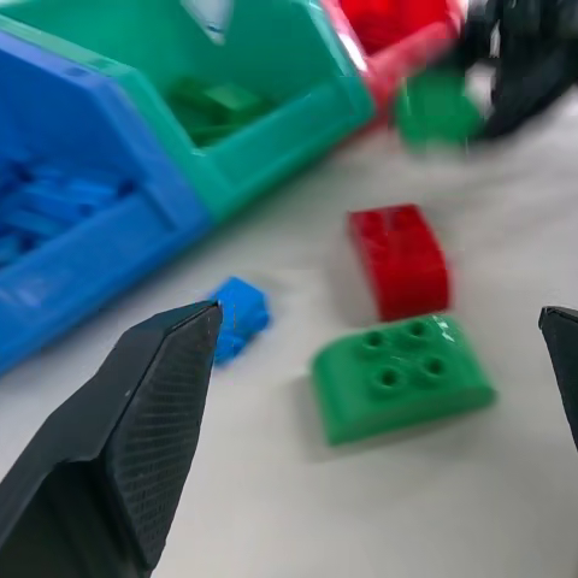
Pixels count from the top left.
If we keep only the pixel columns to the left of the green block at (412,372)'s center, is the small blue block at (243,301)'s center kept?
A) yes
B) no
A) yes
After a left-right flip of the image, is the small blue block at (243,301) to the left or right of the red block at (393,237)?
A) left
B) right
B) right
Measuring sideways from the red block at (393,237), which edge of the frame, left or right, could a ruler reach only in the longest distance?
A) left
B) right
A) left
